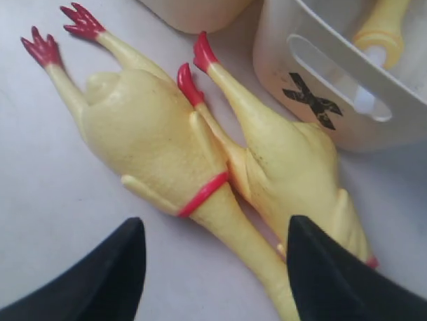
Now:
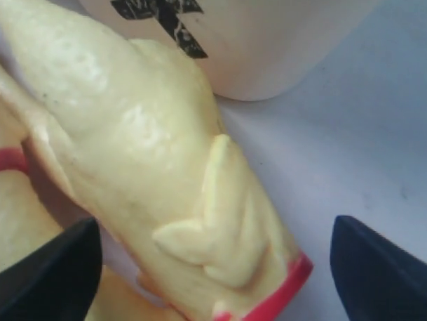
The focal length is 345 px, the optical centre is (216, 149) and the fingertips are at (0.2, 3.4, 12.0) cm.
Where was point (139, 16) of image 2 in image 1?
[298, 100]
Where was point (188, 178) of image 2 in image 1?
[326, 212]
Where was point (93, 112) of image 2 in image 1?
[284, 171]
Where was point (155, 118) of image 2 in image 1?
[314, 181]
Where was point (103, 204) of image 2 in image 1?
[275, 211]
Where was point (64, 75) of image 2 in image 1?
[273, 151]
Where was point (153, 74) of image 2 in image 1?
[314, 155]
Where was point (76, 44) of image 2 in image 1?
[280, 137]
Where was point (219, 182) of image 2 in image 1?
[342, 218]
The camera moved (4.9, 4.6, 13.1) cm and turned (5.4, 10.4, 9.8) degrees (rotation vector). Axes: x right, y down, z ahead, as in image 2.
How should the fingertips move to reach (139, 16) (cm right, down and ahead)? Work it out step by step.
In image 1: (298, 100)
Lens distortion: small
Corrected for the turn = (298, 100) rotated by (-5.4, -10.4, -9.8) degrees = (227, 126)
Shift in y = 126 - 16 = 110 px
Pixels from centre = 126 - 149 = -23 px
Depth = (focal length * move down - pixels from centre * move ahead) / shift = (345 * 4.6 - (-23) * 13.1) / 110 = (1587 - (-301.3)) / 110 = 1888.3 / 110 = 17.2 cm
Right of the camera = (x - centre x) * depth / focal length = (139 - 216) * 17.2 / 345 = -3.8 cm
Down from the camera = (y - centre y) * depth / focal length = (16 - 149) * 17.2 / 345 = -6.6 cm
Offset = (right, down, depth) - fingertips = (-3.8, -6.6, 17.2) - (0.2, 3.4, 12.0) = (-4.0, -10.0, 5.2) cm
Would the fingertips close on that exact spot? no
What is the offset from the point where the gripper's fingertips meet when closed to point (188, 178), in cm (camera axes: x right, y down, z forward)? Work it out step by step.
In image 1: (326, 212)
Lens distortion: small
Corrected for the turn = (326, 212) rotated by (-5.4, -10.4, -9.8) degrees = (273, 229)
Shift in x = 273 - 188 = 85 px
Pixels from centre = 273 - 216 = 57 px
Depth = (focal length * move right - pixels from centre * move ahead) / shift = (345 * 4.9 - 57 * 13.1) / 85 = (1690.5 - 746.7) / 85 = 943.8 / 85 = 11.1 cm
Right of the camera = (x - centre x) * depth / focal length = (188 - 216) * 11.1 / 345 = -0.9 cm
Down from the camera = (y - centre y) * depth / focal length = (178 - 149) * 11.1 / 345 = 0.9 cm
Offset = (right, down, depth) - fingertips = (-0.9, 0.9, 11.1) - (0.2, 3.4, 12.0) = (-1.1, -2.5, -0.9) cm
Would the fingertips close on that exact spot? no
